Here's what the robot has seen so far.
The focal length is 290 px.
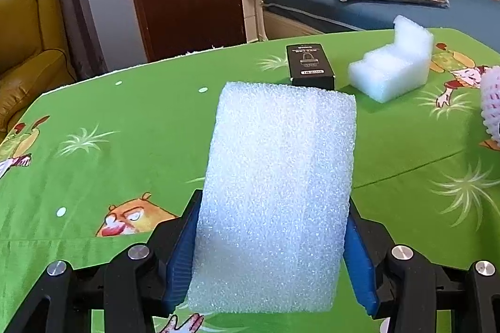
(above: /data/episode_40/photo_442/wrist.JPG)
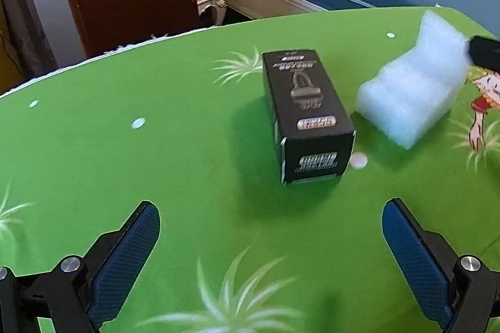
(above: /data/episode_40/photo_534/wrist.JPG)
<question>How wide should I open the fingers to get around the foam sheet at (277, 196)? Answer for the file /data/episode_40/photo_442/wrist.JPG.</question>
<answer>Best guess: 51 millimeters.</answer>
